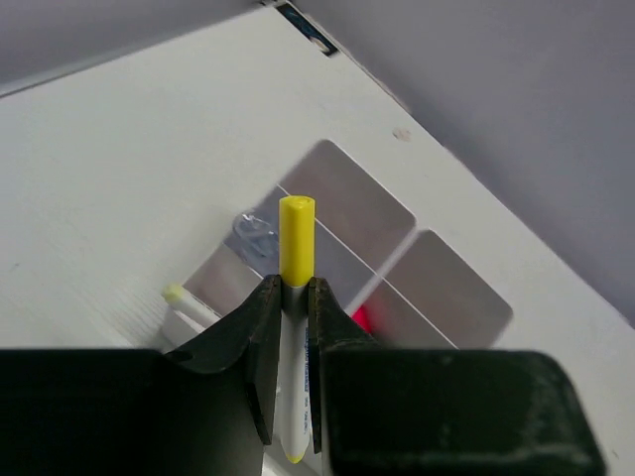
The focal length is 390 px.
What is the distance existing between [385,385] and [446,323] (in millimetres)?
313

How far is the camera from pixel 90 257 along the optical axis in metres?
0.307

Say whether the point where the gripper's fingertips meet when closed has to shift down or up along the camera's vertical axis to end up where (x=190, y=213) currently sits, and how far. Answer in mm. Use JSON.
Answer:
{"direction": "up", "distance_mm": 43}

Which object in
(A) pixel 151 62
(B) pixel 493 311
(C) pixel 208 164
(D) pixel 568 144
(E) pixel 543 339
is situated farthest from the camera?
(D) pixel 568 144

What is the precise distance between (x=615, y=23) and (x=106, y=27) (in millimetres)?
560

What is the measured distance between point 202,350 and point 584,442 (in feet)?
0.214

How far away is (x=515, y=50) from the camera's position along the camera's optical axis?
49.0cm

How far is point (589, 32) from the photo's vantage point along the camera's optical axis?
440 millimetres

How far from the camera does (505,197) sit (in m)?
0.610

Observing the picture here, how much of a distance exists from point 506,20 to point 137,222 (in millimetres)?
491

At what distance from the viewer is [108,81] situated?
38.9cm

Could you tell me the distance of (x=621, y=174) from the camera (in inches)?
19.81

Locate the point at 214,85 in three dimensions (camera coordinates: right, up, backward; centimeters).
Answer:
(-10.9, 18.0, -44.6)

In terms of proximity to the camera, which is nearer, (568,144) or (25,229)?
(25,229)

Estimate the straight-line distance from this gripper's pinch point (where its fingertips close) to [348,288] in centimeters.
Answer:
14.2

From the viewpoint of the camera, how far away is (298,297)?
133 mm

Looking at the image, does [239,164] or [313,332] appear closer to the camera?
[313,332]

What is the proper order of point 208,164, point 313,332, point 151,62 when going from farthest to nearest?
point 151,62 > point 208,164 > point 313,332

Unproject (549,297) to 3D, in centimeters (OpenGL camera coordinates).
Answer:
(32.9, -7.6, -53.0)

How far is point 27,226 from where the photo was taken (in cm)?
29.8

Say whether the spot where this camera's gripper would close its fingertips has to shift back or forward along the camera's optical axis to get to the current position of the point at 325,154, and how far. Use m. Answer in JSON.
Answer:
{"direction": "forward", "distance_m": 0.140}

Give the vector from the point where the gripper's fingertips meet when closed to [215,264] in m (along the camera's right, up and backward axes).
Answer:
(-0.057, 0.002, -0.110)

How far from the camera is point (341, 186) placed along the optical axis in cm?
30.1

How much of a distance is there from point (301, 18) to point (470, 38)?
0.805ft

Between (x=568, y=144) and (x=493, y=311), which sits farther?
(x=568, y=144)

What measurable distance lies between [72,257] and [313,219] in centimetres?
25.2

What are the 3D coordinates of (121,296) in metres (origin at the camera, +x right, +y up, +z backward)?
(-0.148, -0.042, -0.304)
